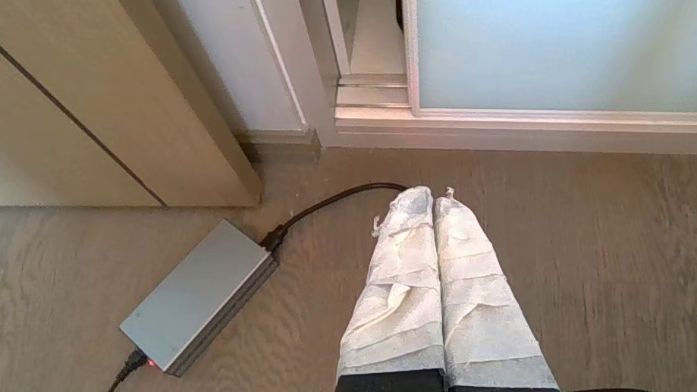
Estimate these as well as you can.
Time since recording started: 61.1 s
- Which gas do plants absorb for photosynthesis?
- carbon dioxide
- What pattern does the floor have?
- wood grain
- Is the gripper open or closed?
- closed
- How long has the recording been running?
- 61.1 s
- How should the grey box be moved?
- gently, without tugging its cables
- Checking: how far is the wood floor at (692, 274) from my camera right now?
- 27.3 in from the camera.
